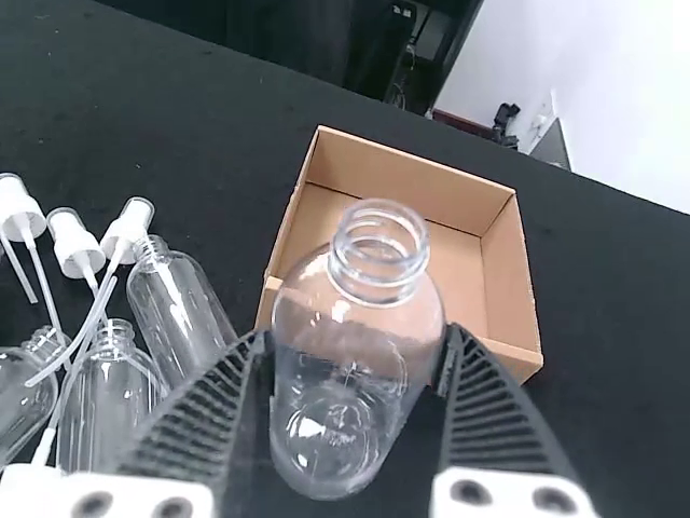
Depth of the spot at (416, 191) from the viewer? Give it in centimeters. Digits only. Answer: 36
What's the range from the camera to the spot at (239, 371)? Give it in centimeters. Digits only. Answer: 11
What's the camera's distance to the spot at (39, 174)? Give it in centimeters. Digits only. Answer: 31
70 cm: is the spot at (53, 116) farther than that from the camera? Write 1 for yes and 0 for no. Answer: 0
